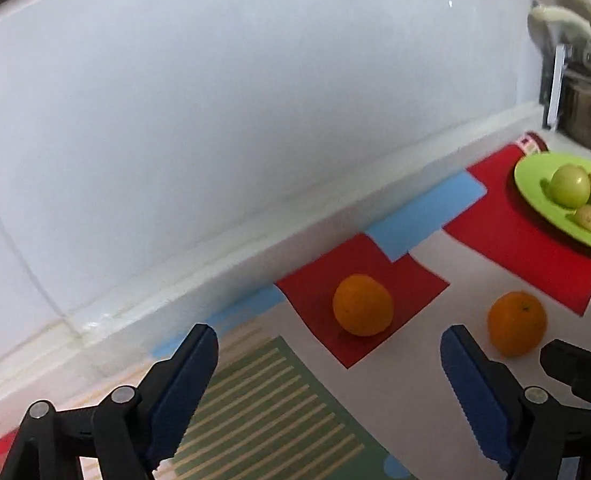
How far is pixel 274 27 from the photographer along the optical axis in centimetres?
17.3

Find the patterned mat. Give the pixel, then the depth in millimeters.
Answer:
[279, 439], 162 millimeters

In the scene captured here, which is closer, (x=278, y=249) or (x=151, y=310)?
(x=151, y=310)

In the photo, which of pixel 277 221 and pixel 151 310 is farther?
pixel 277 221

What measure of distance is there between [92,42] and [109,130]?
51mm

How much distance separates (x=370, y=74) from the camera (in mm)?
230

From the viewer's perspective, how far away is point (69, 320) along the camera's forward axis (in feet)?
0.597

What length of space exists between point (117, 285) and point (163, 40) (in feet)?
0.497

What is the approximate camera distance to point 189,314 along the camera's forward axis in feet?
0.717

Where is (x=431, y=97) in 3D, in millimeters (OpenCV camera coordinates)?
(129, -140, 280)

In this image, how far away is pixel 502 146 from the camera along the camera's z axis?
1.198 feet

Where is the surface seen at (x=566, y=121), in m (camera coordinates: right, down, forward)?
(0.479, -0.217, 0.416)

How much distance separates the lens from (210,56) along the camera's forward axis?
163mm

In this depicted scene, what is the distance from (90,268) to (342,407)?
0.574 ft

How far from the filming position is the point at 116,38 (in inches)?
5.07

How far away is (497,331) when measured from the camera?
0.167 m

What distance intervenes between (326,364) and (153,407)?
0.144 metres
